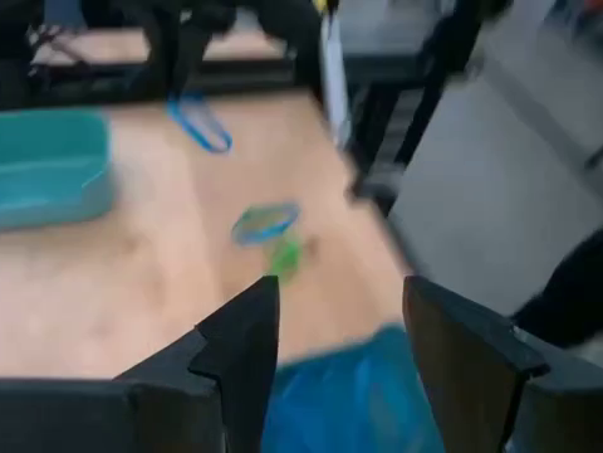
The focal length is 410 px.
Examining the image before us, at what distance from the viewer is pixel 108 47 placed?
0.580 metres

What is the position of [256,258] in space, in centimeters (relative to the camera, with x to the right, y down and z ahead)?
(-4.4, 3.1, 40.0)

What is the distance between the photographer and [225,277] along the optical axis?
38.2 centimetres

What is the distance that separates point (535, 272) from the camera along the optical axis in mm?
1488

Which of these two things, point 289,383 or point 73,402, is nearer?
point 73,402

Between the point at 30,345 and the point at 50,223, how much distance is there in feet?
0.400

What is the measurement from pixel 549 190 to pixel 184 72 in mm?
1903

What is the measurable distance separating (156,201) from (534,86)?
256.5cm

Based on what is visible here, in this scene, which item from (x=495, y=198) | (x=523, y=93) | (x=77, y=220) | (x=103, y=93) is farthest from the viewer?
(x=523, y=93)

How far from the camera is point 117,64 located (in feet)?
1.743

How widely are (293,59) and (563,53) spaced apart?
9.405 ft

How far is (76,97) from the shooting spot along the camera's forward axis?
0.488 m

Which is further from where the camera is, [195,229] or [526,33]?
[526,33]

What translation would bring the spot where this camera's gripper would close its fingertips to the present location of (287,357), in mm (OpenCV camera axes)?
(-23, 91, 233)

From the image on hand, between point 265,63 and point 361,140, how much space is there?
0.647 ft

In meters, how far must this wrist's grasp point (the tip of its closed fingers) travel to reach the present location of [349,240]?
0.323

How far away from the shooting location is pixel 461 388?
77 mm

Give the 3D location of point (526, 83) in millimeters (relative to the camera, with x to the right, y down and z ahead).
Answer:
(1319, -833, 2354)

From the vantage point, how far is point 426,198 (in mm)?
1645

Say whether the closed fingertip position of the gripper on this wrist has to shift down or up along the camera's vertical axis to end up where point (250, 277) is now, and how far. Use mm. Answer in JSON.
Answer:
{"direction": "down", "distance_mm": 28}

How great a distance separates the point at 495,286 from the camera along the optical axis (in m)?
1.421

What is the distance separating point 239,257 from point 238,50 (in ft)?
1.215

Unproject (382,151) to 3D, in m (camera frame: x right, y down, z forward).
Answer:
(0.143, -0.131, 0.716)

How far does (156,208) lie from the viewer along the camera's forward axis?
0.422 meters

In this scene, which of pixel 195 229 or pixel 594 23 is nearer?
pixel 195 229

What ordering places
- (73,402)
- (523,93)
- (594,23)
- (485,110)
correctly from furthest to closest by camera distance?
1. (594,23)
2. (523,93)
3. (485,110)
4. (73,402)

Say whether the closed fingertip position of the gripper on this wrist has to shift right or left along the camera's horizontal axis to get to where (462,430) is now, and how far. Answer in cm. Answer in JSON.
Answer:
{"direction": "right", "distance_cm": 2.0}
